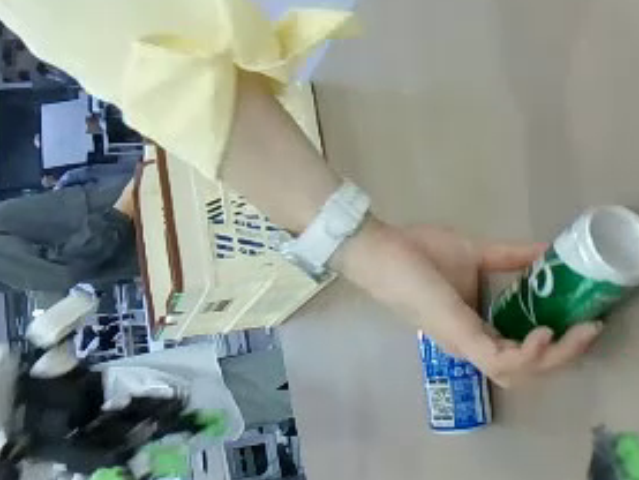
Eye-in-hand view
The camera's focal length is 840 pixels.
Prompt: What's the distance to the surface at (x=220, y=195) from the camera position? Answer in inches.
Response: 38.0 inches

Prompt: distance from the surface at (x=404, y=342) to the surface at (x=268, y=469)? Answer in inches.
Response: 110.7 inches

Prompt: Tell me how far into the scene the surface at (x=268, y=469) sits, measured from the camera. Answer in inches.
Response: 137.2 inches

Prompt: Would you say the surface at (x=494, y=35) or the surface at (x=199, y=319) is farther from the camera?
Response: the surface at (x=199, y=319)

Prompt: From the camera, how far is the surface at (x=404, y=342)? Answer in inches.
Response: 32.8 inches

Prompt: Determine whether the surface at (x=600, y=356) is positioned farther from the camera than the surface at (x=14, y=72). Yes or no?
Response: no

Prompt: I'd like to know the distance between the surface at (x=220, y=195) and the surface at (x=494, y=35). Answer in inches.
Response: 17.6 inches

